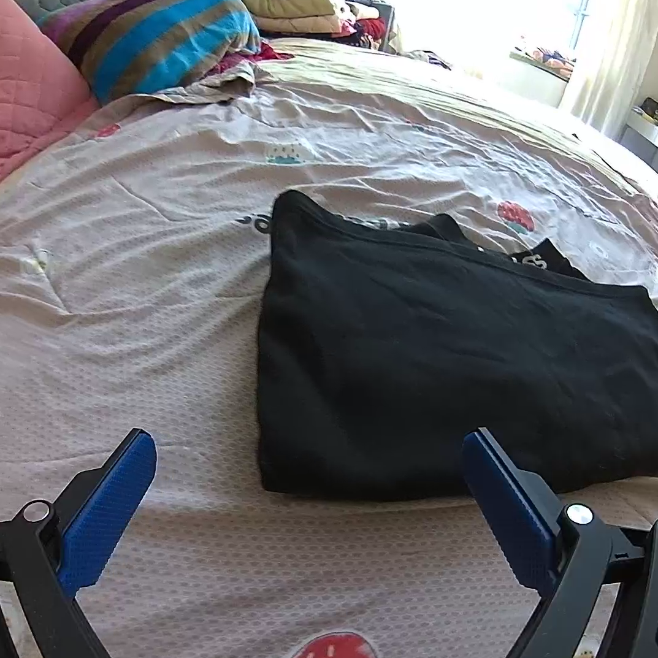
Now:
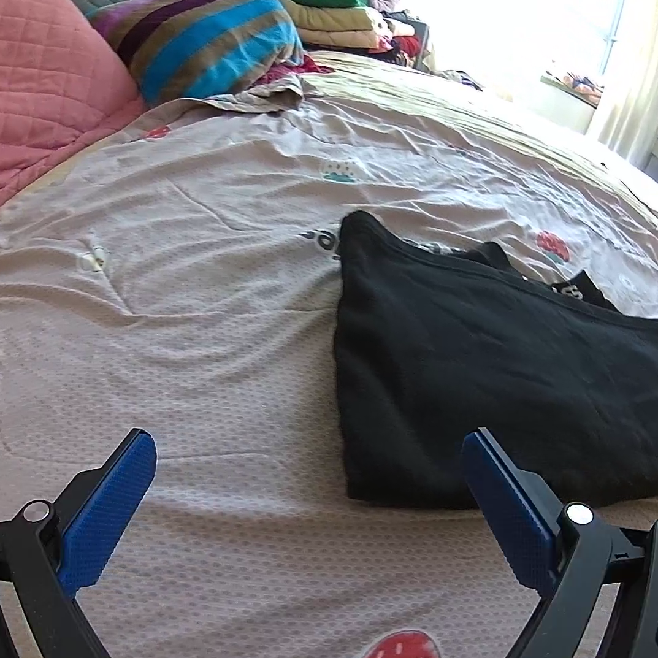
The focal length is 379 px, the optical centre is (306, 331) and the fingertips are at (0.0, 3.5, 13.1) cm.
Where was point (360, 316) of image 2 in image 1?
[283, 299]
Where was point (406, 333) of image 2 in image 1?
[334, 313]
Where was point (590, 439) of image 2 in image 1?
[551, 418]
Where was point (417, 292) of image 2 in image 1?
[353, 270]
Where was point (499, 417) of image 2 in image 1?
[440, 398]
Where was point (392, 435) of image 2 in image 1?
[311, 422]
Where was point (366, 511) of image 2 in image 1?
[287, 504]
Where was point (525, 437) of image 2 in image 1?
[471, 418]
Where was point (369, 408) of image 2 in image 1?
[285, 394]
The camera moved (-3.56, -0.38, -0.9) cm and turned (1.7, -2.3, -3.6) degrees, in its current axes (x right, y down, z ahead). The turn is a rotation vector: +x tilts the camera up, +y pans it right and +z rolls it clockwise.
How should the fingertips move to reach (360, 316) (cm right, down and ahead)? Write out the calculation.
Same point in image 1: (283, 299)
Lens distortion: small
With the camera's turn undone = (283, 299) rotated by (-1.7, 2.3, 3.6) degrees = (300, 309)
Shift in x = 300 - 360 = -60 px
Pixels from centre = 300 - 306 = -6 px
Depth = (focal length * move right - pixels from centre * move ahead) / shift = (379 * (-3.56) - (-6) * (-0.9)) / (-60) = (-1349.24 - 5.4) / (-60) = -1354.64 / (-60) = 22.6 cm
Right of the camera = (x - centre x) * depth / focal length = (360 - 306) * 22.6 / 379 = 3.2 cm
Down from the camera = (y - centre y) * depth / focal length = (316 - 331) * 22.6 / 379 = -0.9 cm
From the fingertips = (right, down, depth) - fingertips = (3.2, -0.9, 22.6) - (0.0, 3.5, 13.1) = (3.2, -4.4, 9.5) cm
If I closed now, would that point be between the fingertips? no
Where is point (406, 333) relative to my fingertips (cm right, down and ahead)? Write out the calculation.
Same point in image 1: (334, 313)
Lens distortion: small
With the camera's turn undone = (334, 313) rotated by (-1.7, 2.3, 3.6) degrees = (350, 326)
Shift in x = 350 - 406 = -56 px
Pixels from centre = 350 - 306 = 44 px
Depth = (focal length * move right - pixels from centre * move ahead) / shift = (379 * (-3.56) - 44 * (-0.9)) / (-56) = (-1349.24 - (-39.6)) / (-56) = -1309.64 / (-56) = 23.4 cm
Right of the camera: about 6.4 cm
Down from the camera: about 0.1 cm
From the fingertips = (right, down, depth) - fingertips = (6.4, 0.1, 23.4) - (0.0, 3.5, 13.1) = (6.4, -3.4, 10.3) cm
If I closed now, would that point be between the fingertips? no
